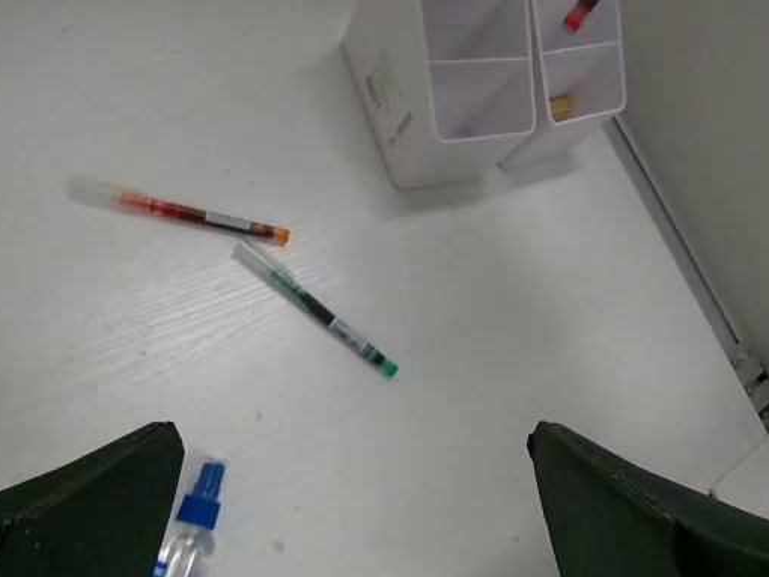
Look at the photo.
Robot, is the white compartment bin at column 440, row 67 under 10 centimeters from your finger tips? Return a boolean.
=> False
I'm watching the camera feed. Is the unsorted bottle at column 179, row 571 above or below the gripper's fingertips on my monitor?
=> Below.
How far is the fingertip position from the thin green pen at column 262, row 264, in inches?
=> 11.0 inches.
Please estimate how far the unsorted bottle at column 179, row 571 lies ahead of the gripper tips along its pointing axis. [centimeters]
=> 3.5 centimeters.
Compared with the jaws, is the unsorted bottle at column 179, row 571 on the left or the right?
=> Left.
